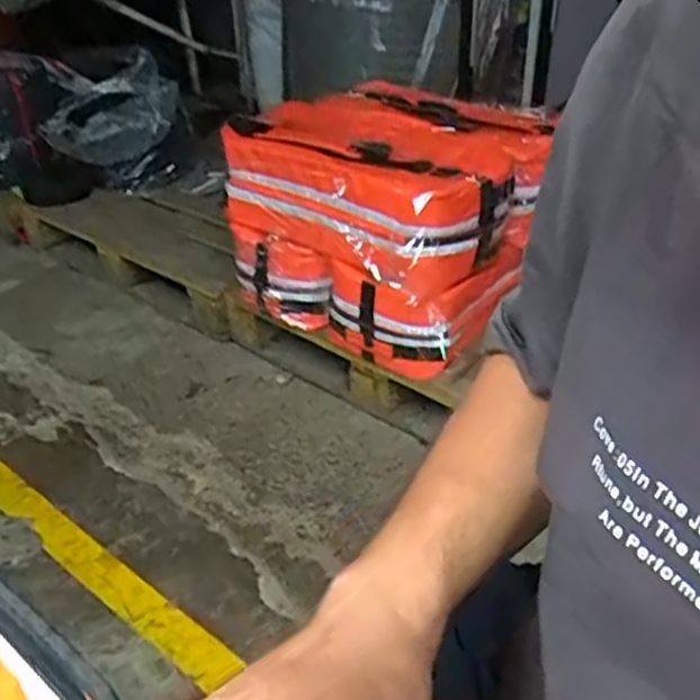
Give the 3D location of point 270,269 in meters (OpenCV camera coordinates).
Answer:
(-0.182, -0.184, 1.697)

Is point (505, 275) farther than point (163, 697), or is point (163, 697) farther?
point (505, 275)

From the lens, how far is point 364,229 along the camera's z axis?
1.488m

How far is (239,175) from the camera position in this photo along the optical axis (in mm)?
1663

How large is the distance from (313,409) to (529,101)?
1536 millimetres

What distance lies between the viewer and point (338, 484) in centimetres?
160.8

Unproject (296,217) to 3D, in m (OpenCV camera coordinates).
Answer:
(-0.114, -0.283, 1.586)

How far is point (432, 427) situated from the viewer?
1717 mm

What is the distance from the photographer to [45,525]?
1.547 metres

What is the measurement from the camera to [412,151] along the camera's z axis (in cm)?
160.6

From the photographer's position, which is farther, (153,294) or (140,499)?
(153,294)

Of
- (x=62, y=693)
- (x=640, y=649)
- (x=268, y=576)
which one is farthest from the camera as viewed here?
(x=268, y=576)

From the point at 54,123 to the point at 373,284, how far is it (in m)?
1.381

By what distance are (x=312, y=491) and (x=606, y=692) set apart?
1.344 meters

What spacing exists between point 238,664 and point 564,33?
7.751 feet

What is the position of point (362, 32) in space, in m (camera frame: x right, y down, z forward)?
(0.039, -0.957, 2.229)

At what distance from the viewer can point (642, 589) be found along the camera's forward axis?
258mm

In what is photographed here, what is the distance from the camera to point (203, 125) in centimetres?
258.5

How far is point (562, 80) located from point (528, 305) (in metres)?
2.518

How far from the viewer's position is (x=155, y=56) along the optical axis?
245.8 centimetres

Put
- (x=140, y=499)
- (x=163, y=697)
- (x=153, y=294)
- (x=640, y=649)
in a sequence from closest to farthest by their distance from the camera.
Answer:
(x=640, y=649) → (x=163, y=697) → (x=140, y=499) → (x=153, y=294)

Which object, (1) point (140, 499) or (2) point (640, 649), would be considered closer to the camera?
(2) point (640, 649)

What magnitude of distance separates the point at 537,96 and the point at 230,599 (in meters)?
2.077
